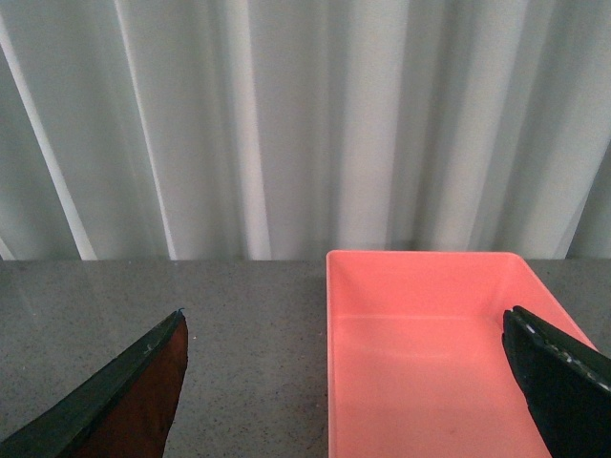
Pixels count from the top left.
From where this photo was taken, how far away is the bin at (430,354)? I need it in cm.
That's 47.4 cm.
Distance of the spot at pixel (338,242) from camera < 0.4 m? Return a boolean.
false
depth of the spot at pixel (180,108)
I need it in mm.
557 mm, roughly.
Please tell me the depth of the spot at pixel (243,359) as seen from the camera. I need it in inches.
18.7 in or so.
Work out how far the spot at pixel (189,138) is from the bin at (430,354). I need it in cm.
Estimated: 46.2 cm.
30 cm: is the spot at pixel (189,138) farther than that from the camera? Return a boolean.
true
